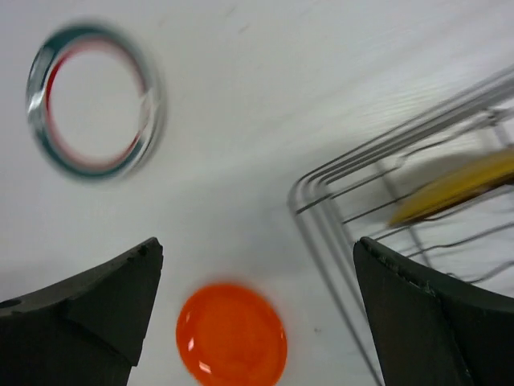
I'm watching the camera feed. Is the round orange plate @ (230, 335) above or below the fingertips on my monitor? below
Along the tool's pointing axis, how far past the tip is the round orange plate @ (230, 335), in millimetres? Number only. 57
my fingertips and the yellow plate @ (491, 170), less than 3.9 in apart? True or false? false
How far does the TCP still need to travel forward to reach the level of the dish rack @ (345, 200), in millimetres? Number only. 149
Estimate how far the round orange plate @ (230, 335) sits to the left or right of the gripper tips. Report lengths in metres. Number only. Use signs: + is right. -0.037
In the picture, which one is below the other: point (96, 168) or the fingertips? the fingertips
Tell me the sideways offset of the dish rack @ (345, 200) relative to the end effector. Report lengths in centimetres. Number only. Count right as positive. +9.8
